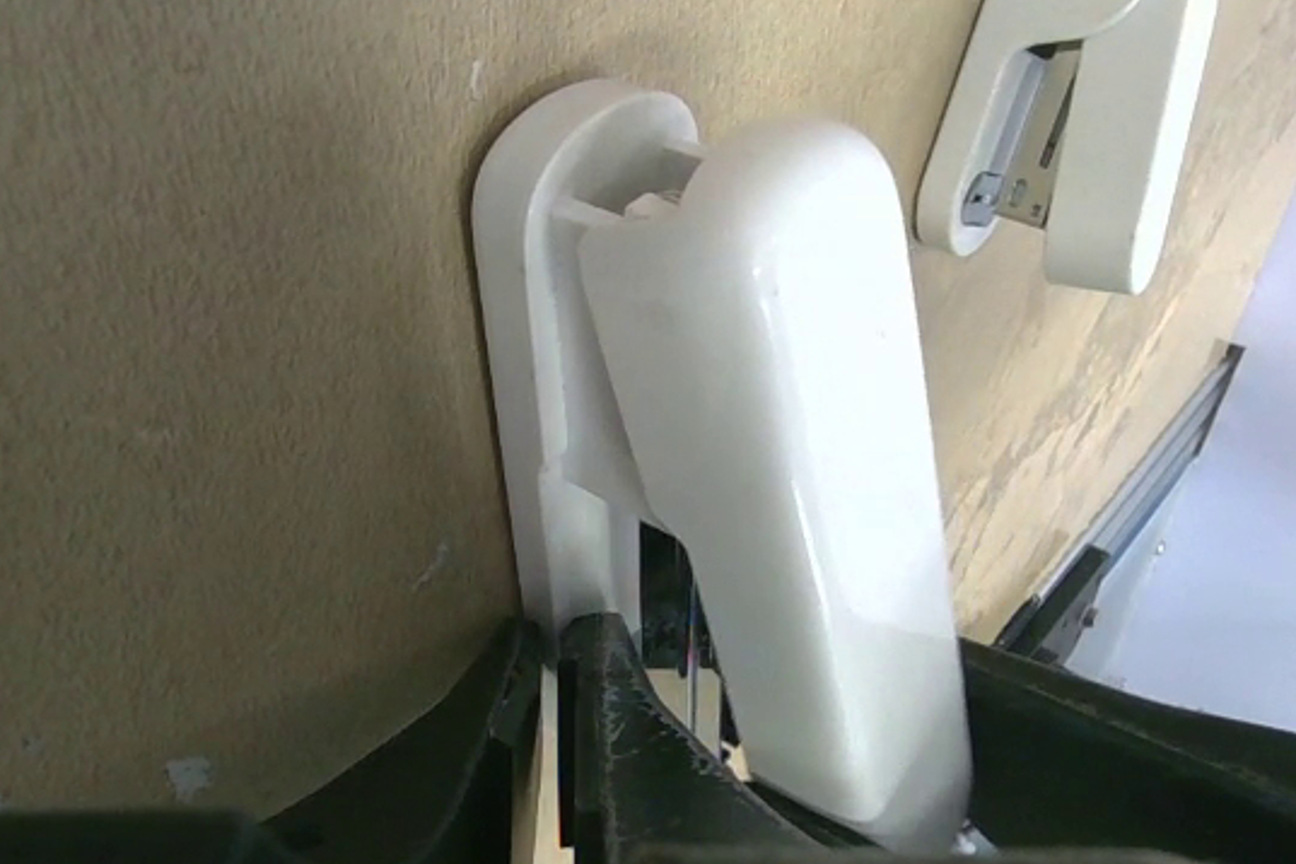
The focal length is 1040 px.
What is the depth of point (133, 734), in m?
0.105
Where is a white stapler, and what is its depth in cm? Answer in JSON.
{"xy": [693, 269], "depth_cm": 9.1}
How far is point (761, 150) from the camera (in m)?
0.093
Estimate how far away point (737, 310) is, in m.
0.091
